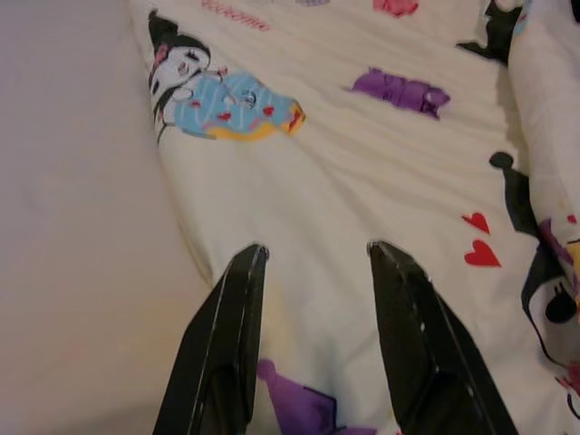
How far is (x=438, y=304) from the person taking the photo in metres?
0.079

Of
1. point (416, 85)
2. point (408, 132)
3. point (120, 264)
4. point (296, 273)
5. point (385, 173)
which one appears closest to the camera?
point (296, 273)

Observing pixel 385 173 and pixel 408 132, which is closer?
pixel 385 173

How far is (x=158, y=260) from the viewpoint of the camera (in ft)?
0.887

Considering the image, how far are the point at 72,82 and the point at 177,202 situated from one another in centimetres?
28.8

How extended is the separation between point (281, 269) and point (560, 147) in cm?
23.6

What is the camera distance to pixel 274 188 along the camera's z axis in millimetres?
289

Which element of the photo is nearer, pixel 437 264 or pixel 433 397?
pixel 433 397

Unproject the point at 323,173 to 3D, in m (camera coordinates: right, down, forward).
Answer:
(0.024, -0.037, 0.312)

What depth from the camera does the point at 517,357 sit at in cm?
23.8

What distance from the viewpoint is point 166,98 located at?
363 mm

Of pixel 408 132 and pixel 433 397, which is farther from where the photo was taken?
pixel 408 132

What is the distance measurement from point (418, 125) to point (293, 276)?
0.232 m

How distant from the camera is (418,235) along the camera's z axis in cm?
28.0

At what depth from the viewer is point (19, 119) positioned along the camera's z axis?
0.392 m

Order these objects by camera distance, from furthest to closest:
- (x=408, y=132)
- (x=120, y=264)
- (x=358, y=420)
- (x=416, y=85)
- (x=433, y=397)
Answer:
1. (x=416, y=85)
2. (x=408, y=132)
3. (x=120, y=264)
4. (x=358, y=420)
5. (x=433, y=397)

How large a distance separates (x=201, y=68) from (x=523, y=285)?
0.359 metres

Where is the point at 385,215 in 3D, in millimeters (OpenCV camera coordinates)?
(71, -2, 289)

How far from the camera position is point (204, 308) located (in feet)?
0.261

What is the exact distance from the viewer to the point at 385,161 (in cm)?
33.8

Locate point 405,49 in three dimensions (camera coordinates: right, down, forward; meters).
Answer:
(0.151, -0.229, 0.504)

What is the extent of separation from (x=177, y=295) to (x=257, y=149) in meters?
0.138

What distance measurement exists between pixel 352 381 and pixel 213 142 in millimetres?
214
